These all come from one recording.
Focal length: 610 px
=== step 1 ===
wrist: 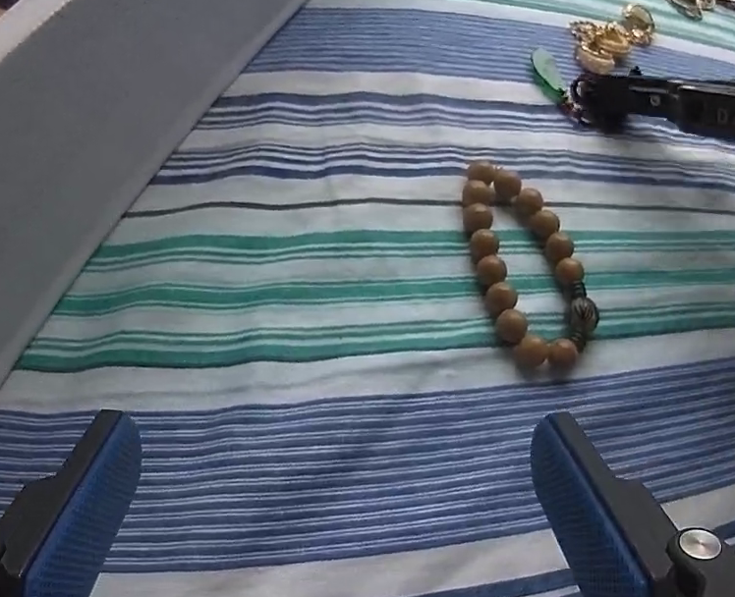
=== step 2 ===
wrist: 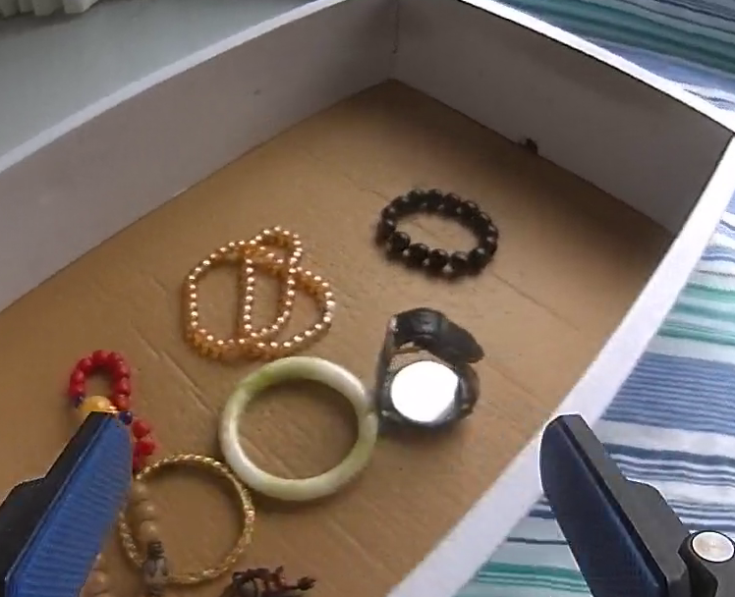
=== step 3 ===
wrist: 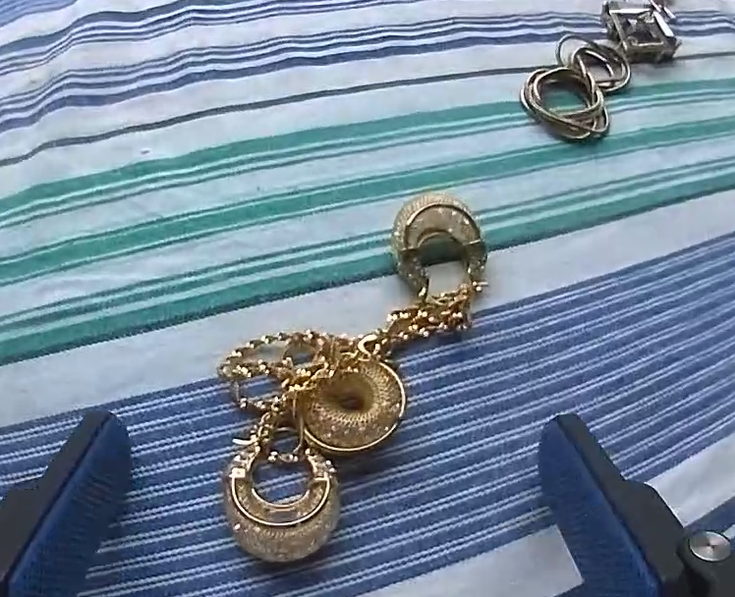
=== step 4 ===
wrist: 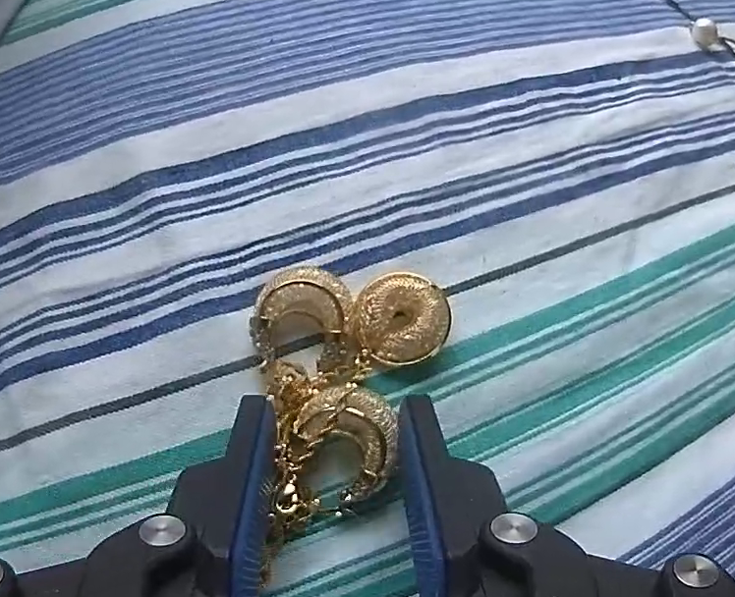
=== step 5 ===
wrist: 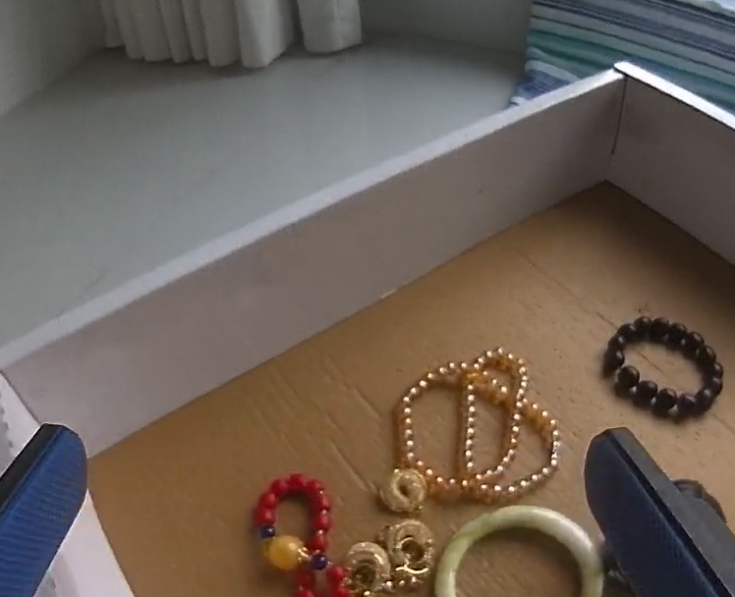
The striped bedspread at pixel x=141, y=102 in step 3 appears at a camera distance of 16.2 cm.
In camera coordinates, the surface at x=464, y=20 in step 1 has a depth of 29.8 cm.
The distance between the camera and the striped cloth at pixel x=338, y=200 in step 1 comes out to 23.1 cm.
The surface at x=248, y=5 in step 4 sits 18.9 cm from the camera.
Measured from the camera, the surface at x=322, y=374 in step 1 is 19.8 cm away.
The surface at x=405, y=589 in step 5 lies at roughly 26.2 cm from the camera.
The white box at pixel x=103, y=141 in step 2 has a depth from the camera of 33.3 cm.
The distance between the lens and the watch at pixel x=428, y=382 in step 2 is 30.7 cm.
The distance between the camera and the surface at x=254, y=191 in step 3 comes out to 15.1 cm.
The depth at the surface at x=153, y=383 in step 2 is 31.8 cm.
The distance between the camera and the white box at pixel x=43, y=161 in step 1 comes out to 15.1 cm.
